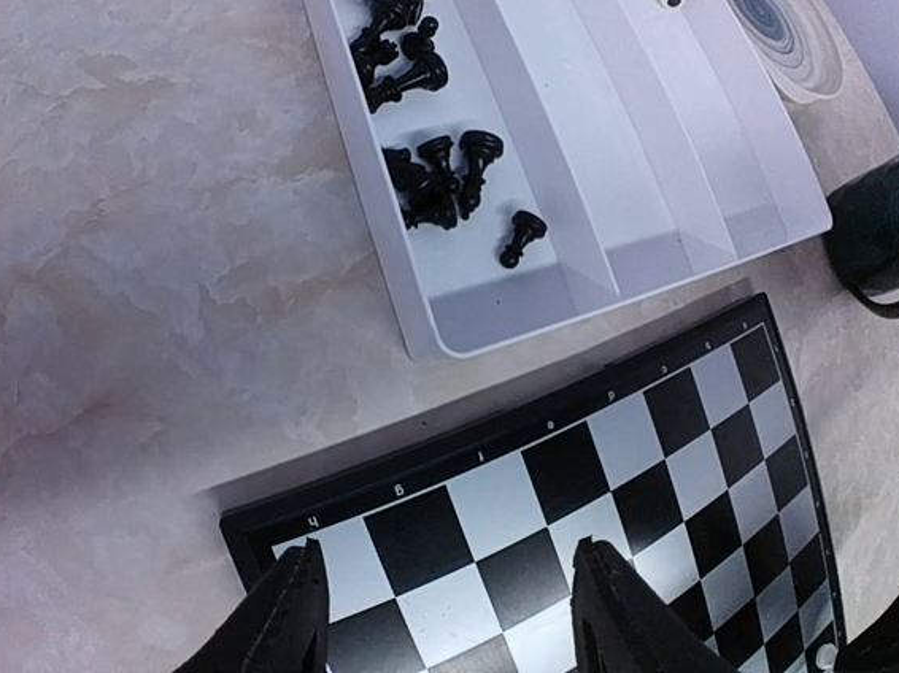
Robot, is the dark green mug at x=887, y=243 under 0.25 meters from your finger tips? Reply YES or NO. NO
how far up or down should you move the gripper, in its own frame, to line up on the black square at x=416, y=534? down by 0.069 meters
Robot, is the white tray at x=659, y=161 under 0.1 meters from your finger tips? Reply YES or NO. NO
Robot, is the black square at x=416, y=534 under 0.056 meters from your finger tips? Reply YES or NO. NO
